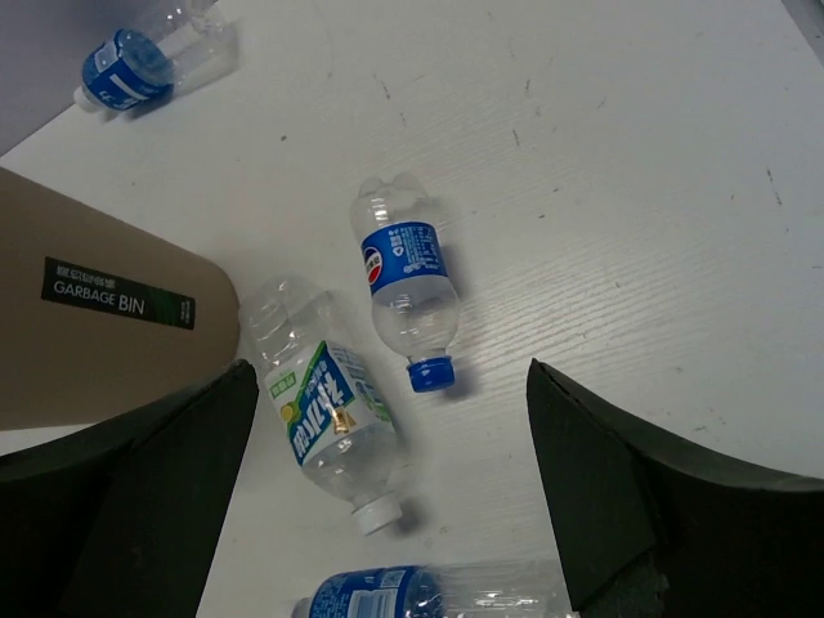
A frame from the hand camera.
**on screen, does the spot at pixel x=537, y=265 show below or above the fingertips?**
above

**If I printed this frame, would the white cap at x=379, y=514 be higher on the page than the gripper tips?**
no

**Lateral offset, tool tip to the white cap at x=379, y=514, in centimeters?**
left by 1.6 centimeters

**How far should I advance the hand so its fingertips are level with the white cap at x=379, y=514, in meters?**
0.026 meters

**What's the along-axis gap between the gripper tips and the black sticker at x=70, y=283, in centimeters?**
13.3 centimeters

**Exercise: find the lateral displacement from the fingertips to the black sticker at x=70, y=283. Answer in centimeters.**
left by 21.1 centimeters

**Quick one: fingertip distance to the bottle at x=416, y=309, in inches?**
7.7 inches

